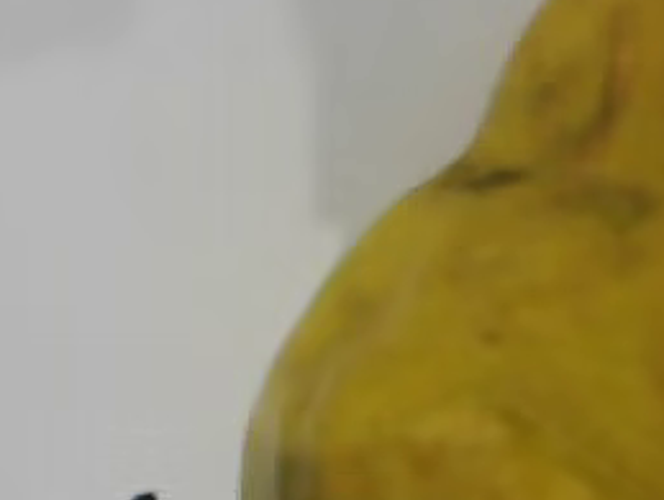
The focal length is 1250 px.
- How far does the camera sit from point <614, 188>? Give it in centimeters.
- 11.9 centimeters
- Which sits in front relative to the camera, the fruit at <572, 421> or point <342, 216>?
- the fruit at <572, 421>
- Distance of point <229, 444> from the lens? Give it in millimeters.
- 183 millimeters
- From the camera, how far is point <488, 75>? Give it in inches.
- 6.6 inches
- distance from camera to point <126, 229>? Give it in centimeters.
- 17.8 centimeters
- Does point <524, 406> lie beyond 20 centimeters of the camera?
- no
